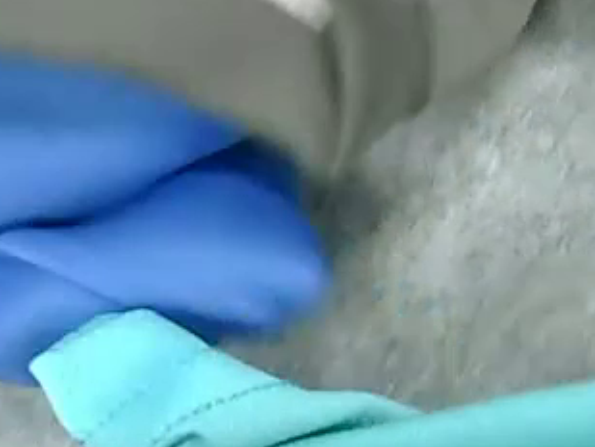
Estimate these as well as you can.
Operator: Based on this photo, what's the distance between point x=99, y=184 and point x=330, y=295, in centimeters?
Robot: 6.6cm
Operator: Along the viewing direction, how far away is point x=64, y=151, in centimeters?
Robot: 12.9cm
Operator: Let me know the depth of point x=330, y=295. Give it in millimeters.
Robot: 184mm
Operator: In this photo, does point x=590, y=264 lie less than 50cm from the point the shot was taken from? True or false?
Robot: True
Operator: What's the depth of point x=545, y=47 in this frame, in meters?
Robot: 0.190m
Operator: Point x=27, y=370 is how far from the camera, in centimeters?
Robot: 14.4cm
